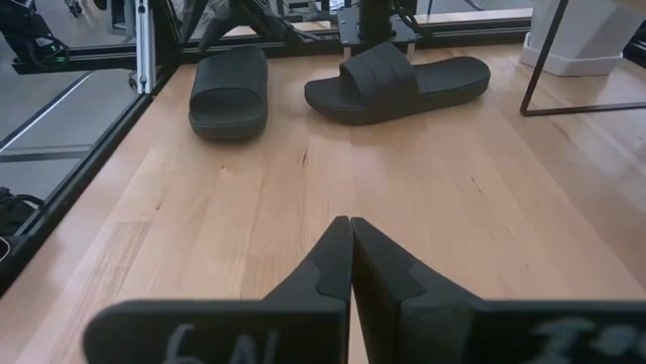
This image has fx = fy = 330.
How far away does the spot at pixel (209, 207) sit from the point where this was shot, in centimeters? It's about 31.1 centimeters away.
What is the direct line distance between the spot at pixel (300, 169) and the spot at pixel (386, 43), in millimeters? Roughly 196 millimeters in a straight line.
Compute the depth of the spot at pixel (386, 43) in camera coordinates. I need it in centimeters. Close to 40.5 centimeters.
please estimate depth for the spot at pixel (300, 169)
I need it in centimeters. The depth is 34.5 centimeters.
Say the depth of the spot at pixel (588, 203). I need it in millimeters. The spot at pixel (588, 203) sits about 285 millimeters away.
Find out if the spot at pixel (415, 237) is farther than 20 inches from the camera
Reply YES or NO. NO
